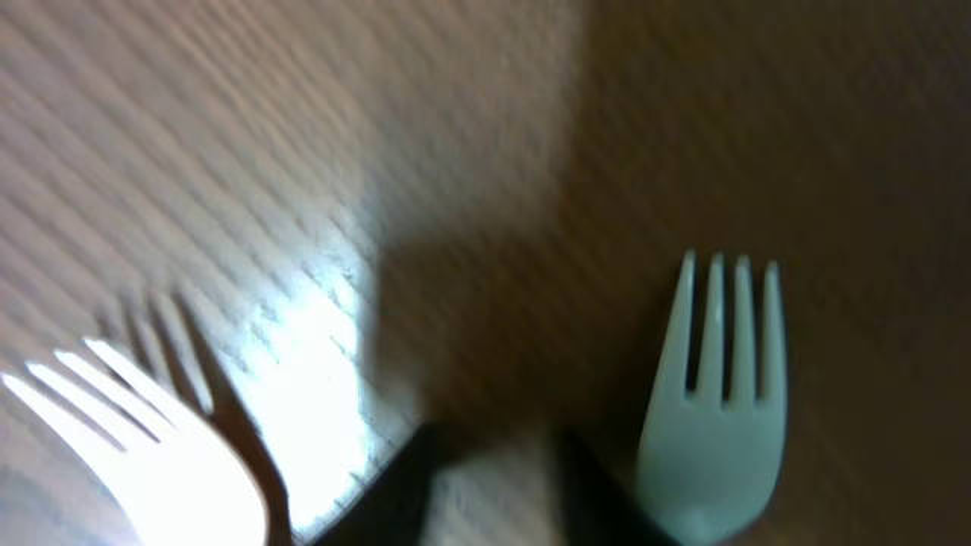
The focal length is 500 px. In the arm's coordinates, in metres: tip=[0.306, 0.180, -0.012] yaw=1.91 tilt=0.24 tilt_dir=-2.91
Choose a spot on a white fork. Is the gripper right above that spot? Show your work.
White fork: at (709, 455)
Where the gripper would land: (484, 444)
Offset right in the image ≈ 0.039 m
Offset up in the image ≈ 0.004 m
Image right, in the arm's axes = (cos(yaw), sin(yaw)) = (cos(1.91), sin(1.91)) = (-0.333, 0.943)
Image up, in the arm's axes = (-sin(yaw), cos(yaw)) = (-0.943, -0.333)
Move = offset right × image right + offset up × image up = 0.039 × (-0.333, 0.943) + 0.004 × (-0.943, -0.333) = (-0.017, 0.035) m
Target = tip + move = (0.306, 0.180) + (-0.017, 0.035) = (0.289, 0.215) m
Length of the move = √((-0.017)² + 0.035²) = 0.039 m
Lined up (within 0.02 m)? 0.039 ≥ 0.02, so no
